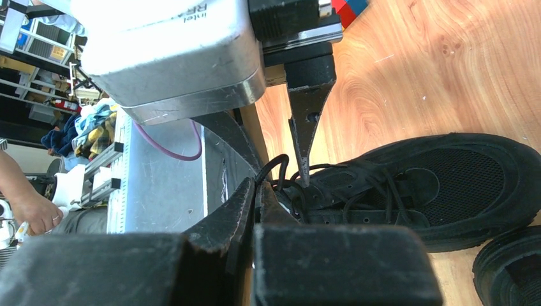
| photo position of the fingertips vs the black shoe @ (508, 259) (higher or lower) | higher |
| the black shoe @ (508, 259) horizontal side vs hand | right |
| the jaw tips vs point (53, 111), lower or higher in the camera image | lower |
